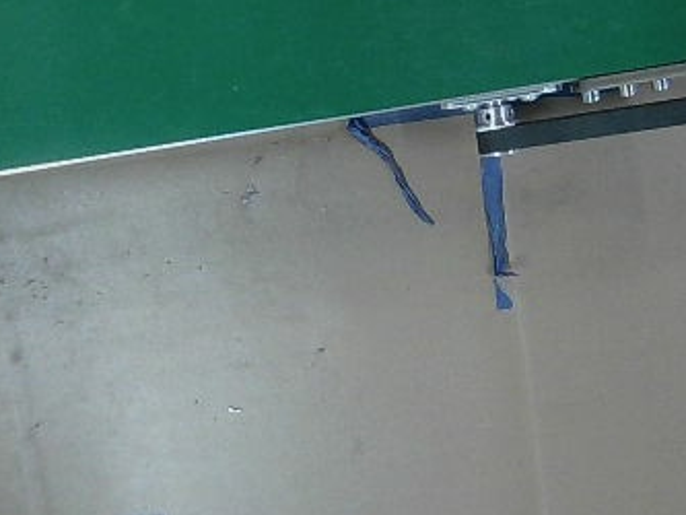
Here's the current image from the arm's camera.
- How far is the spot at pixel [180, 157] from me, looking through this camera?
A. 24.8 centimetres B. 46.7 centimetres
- B
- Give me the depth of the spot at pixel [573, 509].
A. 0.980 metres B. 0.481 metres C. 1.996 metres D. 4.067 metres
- B
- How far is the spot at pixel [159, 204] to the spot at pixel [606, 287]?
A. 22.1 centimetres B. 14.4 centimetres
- A
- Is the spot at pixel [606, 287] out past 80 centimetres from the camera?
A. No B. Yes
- A
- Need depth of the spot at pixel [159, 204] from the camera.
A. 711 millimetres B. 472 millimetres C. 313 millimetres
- B
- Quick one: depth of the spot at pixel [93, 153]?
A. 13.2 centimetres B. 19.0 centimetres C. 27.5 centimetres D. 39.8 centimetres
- D
